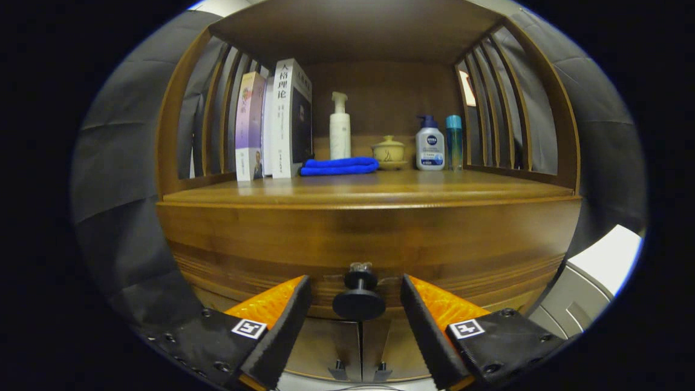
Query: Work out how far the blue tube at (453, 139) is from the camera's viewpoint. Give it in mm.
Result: 375 mm
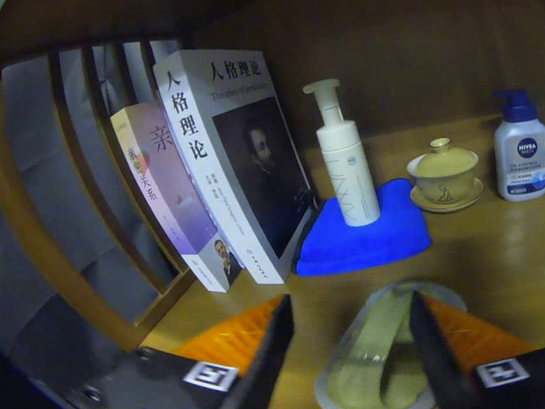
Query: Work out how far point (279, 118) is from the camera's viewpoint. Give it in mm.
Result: 339 mm
